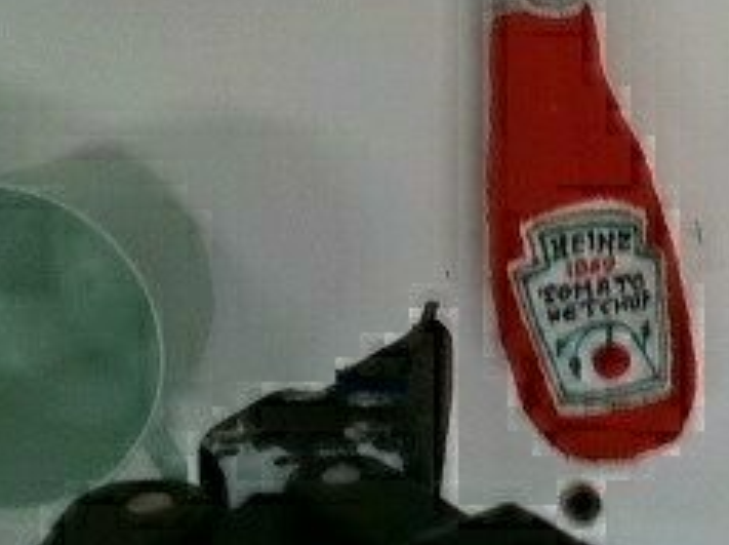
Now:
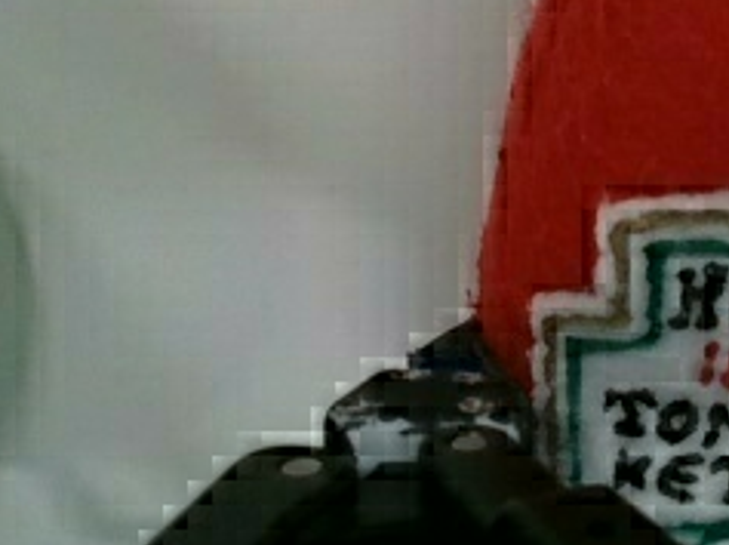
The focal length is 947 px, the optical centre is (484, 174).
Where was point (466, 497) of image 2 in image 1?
on the gripper
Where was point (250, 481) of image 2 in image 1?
on the gripper
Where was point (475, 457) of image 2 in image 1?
on the gripper
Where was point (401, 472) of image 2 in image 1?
on the gripper
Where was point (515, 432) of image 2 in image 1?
on the gripper
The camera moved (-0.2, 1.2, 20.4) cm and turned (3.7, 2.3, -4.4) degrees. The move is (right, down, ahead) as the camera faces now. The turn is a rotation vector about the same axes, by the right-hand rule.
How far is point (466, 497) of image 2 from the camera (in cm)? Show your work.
Same point in image 1: it moves with the camera, so can't triangulate
Depth ≈ 9.8 cm
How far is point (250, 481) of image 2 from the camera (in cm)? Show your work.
Same point in image 1: it moves with the camera, so can't triangulate
Depth ≈ 10.1 cm
